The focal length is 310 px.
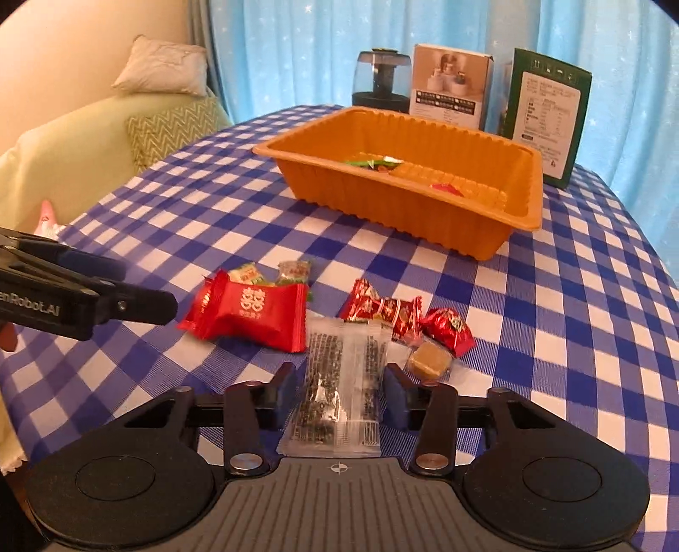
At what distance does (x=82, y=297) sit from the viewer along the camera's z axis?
3.52 inches

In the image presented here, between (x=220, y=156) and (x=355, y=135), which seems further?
(x=220, y=156)

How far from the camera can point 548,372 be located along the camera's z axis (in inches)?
6.85

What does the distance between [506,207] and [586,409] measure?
242 mm

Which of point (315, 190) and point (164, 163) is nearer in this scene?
point (315, 190)

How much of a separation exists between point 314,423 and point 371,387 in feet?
0.094

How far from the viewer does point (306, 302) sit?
8.79 inches

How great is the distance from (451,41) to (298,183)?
733 mm

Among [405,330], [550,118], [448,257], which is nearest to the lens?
[405,330]

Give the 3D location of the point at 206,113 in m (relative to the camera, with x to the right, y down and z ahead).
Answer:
(-0.554, -0.758, 1.093)

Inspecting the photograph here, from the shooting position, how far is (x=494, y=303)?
0.727ft

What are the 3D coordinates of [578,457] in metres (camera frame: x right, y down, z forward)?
(0.052, 0.036, 0.047)

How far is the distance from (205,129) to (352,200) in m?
1.148

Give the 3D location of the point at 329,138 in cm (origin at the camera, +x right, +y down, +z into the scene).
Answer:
(-1.1, -19.7, 36.9)

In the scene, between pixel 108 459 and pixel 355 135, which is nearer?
pixel 108 459

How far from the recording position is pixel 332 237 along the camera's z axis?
0.921 ft

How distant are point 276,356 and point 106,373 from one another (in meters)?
0.125

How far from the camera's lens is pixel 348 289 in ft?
0.763

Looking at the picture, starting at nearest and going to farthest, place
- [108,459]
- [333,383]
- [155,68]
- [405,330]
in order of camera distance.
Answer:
1. [108,459]
2. [333,383]
3. [405,330]
4. [155,68]

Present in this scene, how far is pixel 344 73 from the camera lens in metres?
0.860

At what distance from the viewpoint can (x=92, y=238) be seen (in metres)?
0.293

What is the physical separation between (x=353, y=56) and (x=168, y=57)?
88.5 centimetres

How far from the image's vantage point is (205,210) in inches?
12.74
